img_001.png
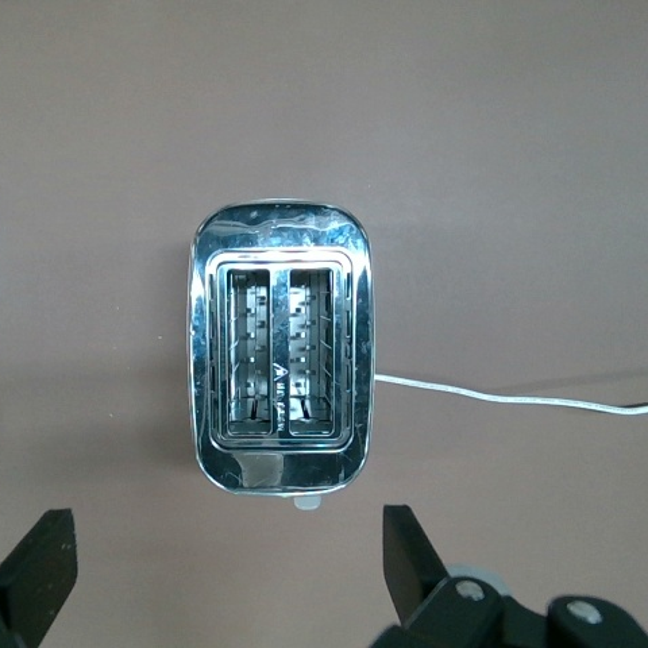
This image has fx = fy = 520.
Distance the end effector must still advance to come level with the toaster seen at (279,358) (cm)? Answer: 27.6
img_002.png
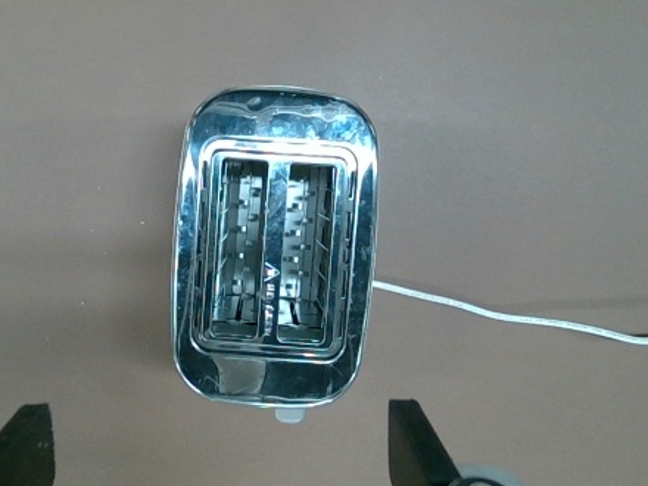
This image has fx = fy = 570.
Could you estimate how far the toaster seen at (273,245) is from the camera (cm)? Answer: 44.2
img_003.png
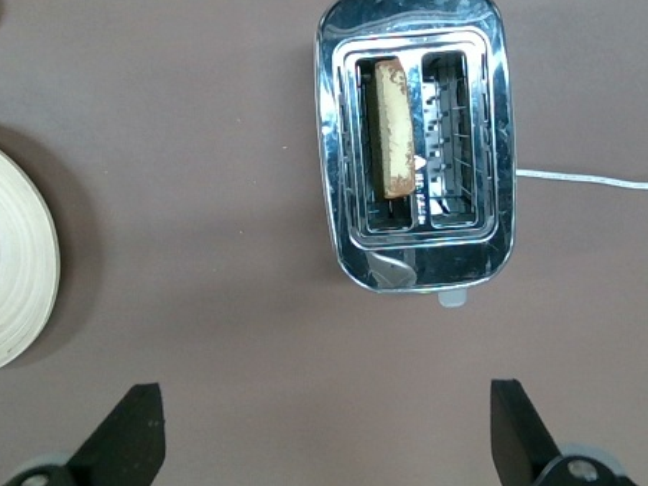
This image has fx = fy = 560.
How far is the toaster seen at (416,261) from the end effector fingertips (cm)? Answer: 29.3
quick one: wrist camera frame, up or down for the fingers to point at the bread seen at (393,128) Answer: up
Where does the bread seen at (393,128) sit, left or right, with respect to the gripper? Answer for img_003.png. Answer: right
